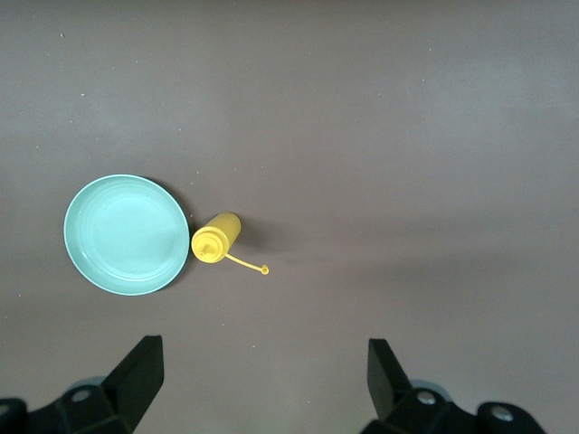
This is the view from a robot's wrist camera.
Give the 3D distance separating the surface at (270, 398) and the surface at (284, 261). The surface at (284, 261) lies at a distance from the surface at (270, 398) of about 26.5 cm.
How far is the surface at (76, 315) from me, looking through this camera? The surface at (76, 315) has a depth from the camera of 60.4 cm.
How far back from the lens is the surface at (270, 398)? From the viewpoint of this photo, the surface at (270, 398) is 64.3 cm away.
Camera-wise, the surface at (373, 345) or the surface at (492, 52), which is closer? Of the surface at (373, 345) and the surface at (492, 52), the camera is closer to the surface at (373, 345).
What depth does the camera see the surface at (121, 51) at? The depth of the surface at (121, 51) is 52.9 cm.
